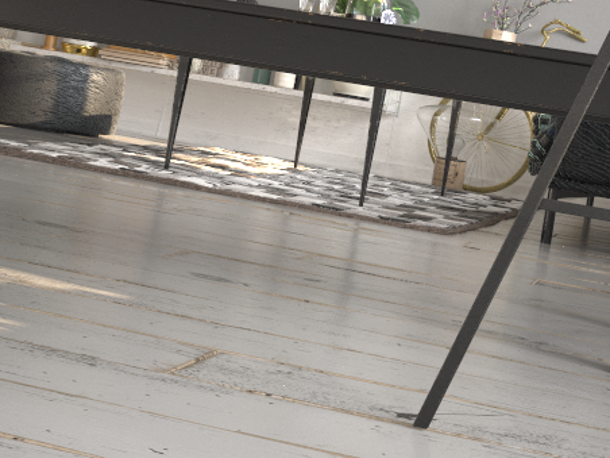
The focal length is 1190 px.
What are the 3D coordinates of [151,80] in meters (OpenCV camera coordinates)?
(-0.90, -0.87, 7.09)

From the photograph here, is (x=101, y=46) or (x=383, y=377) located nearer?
(x=383, y=377)

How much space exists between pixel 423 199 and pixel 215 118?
7.95 ft

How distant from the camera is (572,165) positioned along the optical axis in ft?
12.3

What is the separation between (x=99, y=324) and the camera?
156cm

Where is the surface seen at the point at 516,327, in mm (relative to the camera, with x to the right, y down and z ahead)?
(354, 166, 2025)

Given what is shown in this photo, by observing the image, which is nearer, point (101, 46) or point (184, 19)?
point (184, 19)

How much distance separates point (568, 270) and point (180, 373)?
190cm

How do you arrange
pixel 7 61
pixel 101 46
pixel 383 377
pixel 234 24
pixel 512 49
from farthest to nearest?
1. pixel 101 46
2. pixel 7 61
3. pixel 234 24
4. pixel 512 49
5. pixel 383 377

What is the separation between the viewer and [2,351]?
1.34m

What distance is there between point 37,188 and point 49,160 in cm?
85

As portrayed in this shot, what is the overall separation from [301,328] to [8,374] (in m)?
0.55

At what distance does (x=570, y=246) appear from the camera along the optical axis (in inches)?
153

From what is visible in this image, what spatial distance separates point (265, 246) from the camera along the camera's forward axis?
103 inches

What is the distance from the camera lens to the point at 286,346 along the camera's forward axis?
159cm

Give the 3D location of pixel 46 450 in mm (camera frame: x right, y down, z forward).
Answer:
(-205, 174, 1036)

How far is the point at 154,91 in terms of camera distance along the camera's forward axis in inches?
279

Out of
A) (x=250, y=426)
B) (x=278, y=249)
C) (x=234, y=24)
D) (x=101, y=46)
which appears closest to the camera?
(x=250, y=426)

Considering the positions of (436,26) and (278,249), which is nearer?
(278,249)

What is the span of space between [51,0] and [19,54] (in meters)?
3.74

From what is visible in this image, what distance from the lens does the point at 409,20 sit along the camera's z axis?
20.8ft

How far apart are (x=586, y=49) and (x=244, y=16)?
474cm

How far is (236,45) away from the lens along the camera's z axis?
1.93 meters
